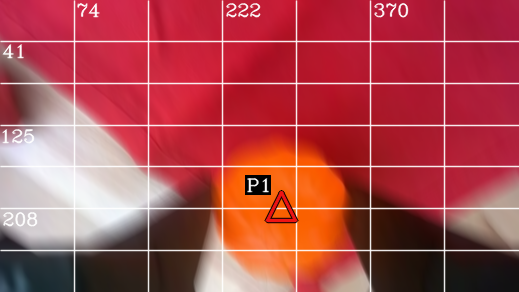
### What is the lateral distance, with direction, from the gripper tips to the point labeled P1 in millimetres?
3 left

